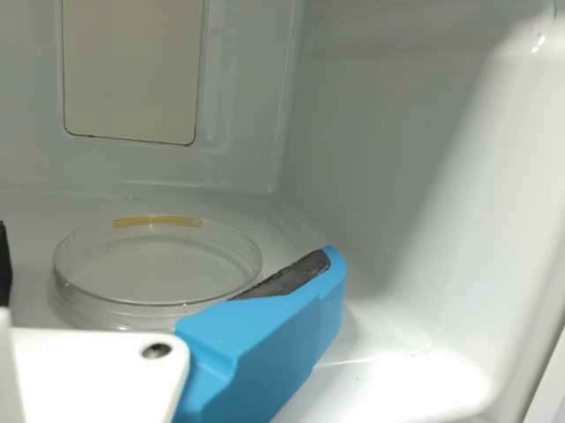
[request] For this image, determine the depth of point column 16, row 55. Use centimeters.
[reply] Close to 27.4 centimeters.
[request] what depth is point column 463, row 51 at
Use centimeters.
[reply] 16.1 centimeters or so.
[request] I'd like to know how much farther point column 279, row 18 is than point column 563, row 189 from where the camera is. Use centimeters.
[reply] Approximately 18.1 centimeters.
[request] distance camera point column 547, row 279
Use centimeters.
[reply] 12.6 centimeters, roughly.
